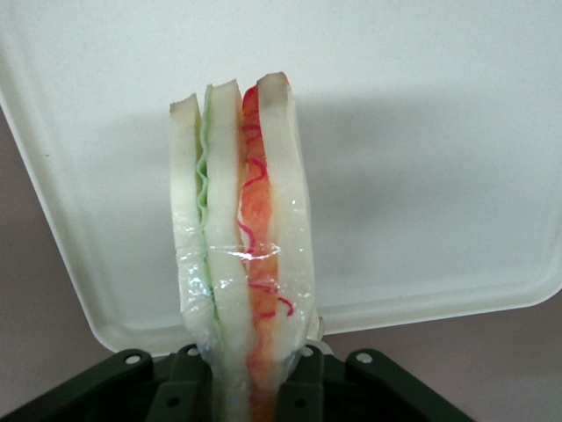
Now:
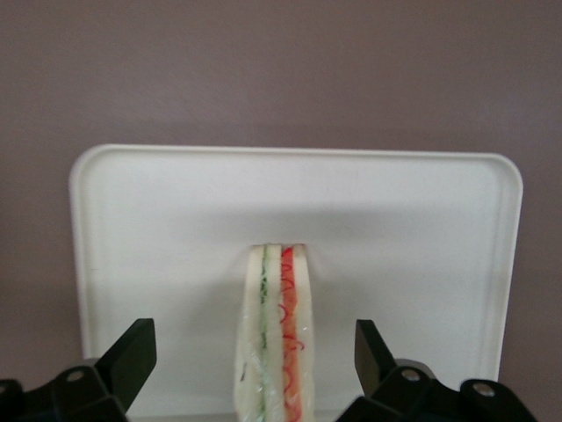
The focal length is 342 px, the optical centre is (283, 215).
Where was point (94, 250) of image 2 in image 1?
[33, 128]
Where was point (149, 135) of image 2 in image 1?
out of view
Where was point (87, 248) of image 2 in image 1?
[22, 127]
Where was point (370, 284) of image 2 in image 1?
[425, 141]
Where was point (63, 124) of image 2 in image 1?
out of view
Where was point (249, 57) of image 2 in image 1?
out of view
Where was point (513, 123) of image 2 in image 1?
out of view
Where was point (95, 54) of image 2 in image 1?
out of view
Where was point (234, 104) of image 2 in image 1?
out of view
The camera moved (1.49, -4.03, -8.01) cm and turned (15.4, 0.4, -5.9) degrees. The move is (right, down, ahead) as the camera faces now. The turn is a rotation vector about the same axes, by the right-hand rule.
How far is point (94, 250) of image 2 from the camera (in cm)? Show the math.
Match in image 1: (33, 128)
Lens distortion: small
Corrected for the turn = (33, 128) rotated by (-15.4, -0.4, 5.9) degrees = (45, 197)
Parallax in y = 197 - 250 = -53 px
Pixels from centre = 197 - 215 = -18 px
Depth = (focal length · move down - pixels from centre · move ahead) / parallax = (342 · (-4.03) - (-18) · (-8.01)) / (-53) = (-1378.26 - 144.18) / (-53) = -1522.44 / (-53) = 28.7 cm
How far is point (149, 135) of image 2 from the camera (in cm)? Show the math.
Match in image 1: out of view, so can't triangulate
Depth ≈ 27.6 cm
